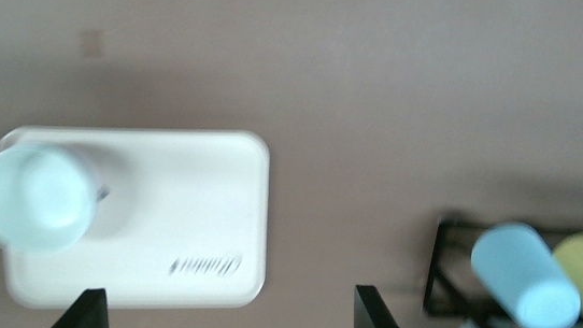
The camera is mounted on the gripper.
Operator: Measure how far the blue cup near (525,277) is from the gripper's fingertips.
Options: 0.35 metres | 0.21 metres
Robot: 0.35 metres
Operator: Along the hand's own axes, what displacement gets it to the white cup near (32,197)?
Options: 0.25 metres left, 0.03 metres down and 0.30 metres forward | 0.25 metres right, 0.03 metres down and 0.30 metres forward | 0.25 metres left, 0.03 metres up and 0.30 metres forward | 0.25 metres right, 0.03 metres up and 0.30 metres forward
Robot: 0.25 metres left, 0.03 metres down and 0.30 metres forward
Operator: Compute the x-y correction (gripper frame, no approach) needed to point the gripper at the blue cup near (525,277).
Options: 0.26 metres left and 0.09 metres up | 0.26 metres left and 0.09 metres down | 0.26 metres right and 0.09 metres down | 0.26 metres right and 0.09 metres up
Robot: 0.26 metres right and 0.09 metres down
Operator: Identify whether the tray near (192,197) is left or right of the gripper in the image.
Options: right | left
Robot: left
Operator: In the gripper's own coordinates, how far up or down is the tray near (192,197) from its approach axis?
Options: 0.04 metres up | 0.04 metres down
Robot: 0.04 metres down
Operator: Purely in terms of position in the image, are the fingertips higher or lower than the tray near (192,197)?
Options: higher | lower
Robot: lower
